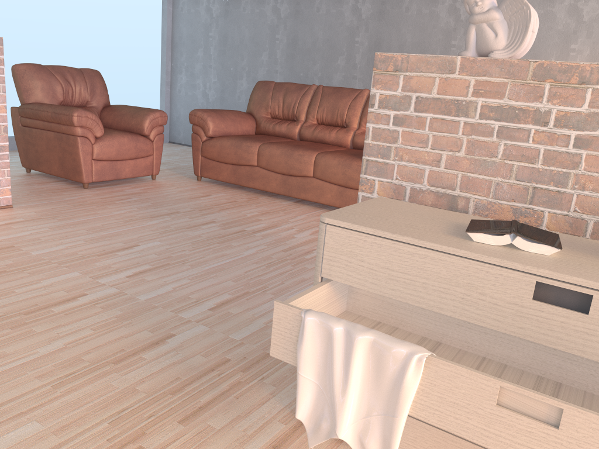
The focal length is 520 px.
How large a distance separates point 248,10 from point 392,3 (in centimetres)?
187

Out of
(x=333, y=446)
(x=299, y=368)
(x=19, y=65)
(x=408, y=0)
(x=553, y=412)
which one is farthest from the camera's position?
(x=408, y=0)

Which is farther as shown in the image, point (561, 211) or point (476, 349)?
point (561, 211)

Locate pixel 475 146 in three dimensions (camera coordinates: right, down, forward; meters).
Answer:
(0.52, -0.23, 1.54)

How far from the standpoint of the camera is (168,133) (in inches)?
289

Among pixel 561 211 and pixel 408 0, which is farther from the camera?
pixel 408 0

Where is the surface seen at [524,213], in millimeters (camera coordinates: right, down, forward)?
(648, -33, 1494)

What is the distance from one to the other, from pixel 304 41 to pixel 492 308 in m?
5.30

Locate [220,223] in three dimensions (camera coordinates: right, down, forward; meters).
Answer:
(-0.53, -0.01, 3.48)

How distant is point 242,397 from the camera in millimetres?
1581

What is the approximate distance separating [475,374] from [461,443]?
364 mm

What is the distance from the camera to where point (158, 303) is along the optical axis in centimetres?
217

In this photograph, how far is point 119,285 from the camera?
91.4 inches

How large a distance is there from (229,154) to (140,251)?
1.89m

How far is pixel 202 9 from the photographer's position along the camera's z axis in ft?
21.8

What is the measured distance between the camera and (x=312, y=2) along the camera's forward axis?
5.77m

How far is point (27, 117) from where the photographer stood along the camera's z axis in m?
4.22

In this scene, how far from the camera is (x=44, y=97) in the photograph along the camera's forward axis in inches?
169

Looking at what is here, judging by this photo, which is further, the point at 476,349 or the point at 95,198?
the point at 95,198

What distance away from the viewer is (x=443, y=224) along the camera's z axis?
4.50 feet

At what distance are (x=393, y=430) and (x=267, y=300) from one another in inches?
51.1

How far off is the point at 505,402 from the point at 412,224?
0.52m

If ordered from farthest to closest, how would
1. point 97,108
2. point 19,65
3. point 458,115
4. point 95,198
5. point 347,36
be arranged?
point 347,36, point 97,108, point 19,65, point 95,198, point 458,115
